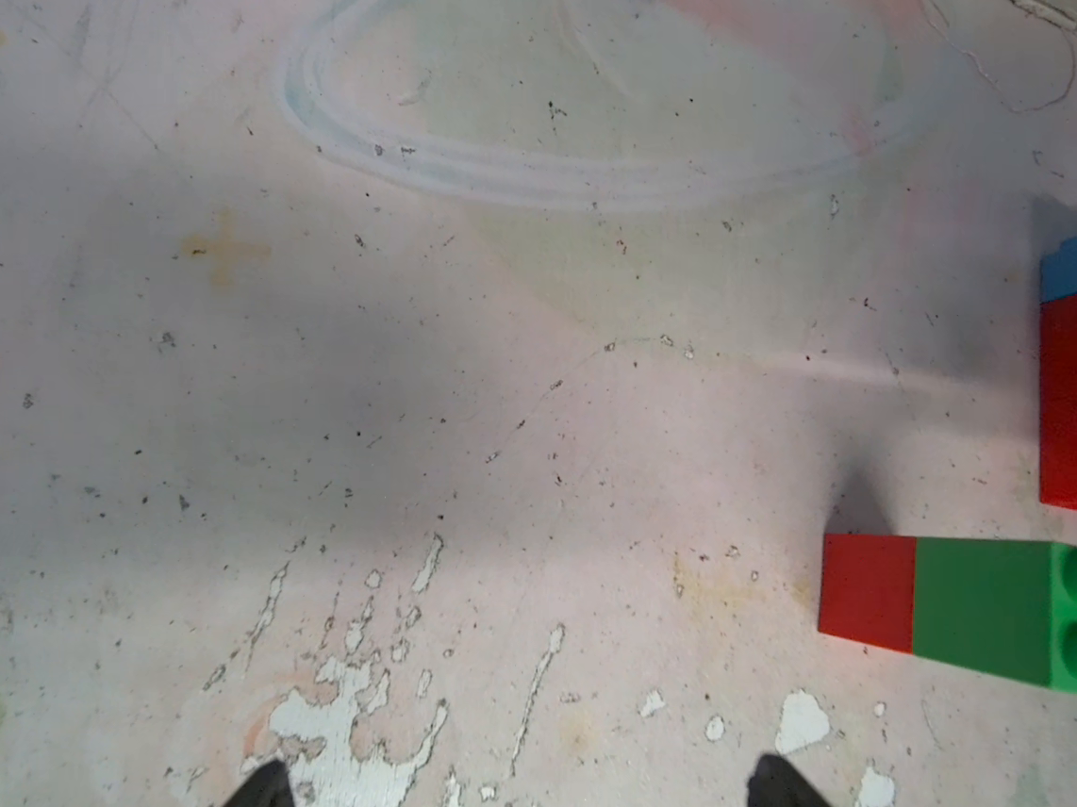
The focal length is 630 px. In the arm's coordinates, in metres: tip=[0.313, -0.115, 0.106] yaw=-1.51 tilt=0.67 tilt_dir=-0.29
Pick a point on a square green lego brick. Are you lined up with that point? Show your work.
Square green lego brick: pixel (1041, 613)
Going straight down, the gripper lands at: (435, 643)
Gap right in the image ≈ 0.132 m
Gap up in the image ≈ 0.013 m
Image right, in the arm's axes = (cos(yaw), sin(yaw)) = (cos(-1.51), sin(-1.51)) = (0.061, -0.998)
Image up, in the arm's axes = (-sin(yaw), cos(yaw)) = (0.998, 0.061)
Move = gap right * image right + gap up * image up = 0.132 * (0.061, -0.998) + 0.013 * (0.998, 0.061) = (0.021, -0.131) m
Goal = tip + move = (0.313, -0.115) + (0.021, -0.131) = (0.334, -0.246) m
Distance to move = sqrt(0.021^2 + (-0.131)^2) = 0.133 m
Lined up (within 0.02 m)? 0.133 >= 0.02, so no
